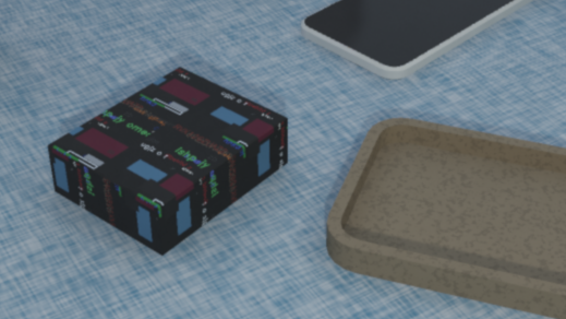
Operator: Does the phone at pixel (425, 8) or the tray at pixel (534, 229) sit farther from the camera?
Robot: The phone.
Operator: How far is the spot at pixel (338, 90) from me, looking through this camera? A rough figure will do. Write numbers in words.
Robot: Twenty-three inches.
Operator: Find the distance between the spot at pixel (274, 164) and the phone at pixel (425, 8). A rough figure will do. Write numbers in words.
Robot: Seven inches.
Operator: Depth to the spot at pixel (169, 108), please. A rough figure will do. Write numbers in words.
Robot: Twenty inches.
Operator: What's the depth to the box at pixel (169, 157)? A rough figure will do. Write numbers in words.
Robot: Nineteen inches.
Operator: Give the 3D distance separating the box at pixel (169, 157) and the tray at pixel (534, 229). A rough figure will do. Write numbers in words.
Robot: Seven inches.
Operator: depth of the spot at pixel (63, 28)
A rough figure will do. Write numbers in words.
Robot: Twenty-five inches.
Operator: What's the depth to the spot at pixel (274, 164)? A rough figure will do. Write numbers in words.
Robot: Twenty inches.
